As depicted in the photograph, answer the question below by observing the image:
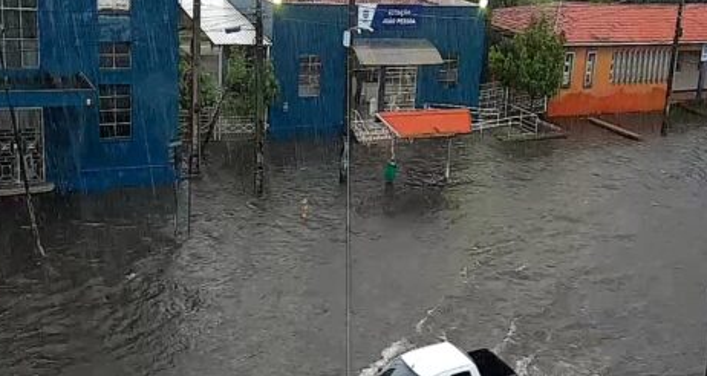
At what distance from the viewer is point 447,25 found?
31466 millimetres

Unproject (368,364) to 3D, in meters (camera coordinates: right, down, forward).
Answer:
(0.24, 2.92, 15.40)

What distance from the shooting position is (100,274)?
60.4 ft

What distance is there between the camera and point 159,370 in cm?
1492

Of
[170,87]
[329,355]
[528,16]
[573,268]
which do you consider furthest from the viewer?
[528,16]

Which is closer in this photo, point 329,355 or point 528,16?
point 329,355

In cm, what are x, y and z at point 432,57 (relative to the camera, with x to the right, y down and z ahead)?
(257, -426, 3012)

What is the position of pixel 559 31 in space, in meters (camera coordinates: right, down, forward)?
(7.55, -5.76, 33.90)

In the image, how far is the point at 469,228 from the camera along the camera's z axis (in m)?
21.8

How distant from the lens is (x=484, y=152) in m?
28.8

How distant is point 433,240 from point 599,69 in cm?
1622

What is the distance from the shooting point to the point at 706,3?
4339 centimetres

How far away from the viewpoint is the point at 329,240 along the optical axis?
2071 centimetres

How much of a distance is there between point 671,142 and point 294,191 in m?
13.9

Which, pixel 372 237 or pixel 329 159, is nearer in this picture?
pixel 372 237

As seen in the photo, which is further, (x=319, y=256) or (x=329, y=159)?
(x=329, y=159)

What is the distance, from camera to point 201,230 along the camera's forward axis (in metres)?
21.0

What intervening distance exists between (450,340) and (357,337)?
1.64m

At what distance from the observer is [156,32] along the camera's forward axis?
927 inches

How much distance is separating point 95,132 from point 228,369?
10.3m

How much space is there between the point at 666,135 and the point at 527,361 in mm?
18417

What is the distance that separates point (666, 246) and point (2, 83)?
15904mm

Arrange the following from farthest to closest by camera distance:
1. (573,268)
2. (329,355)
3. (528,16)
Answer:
(528,16)
(573,268)
(329,355)
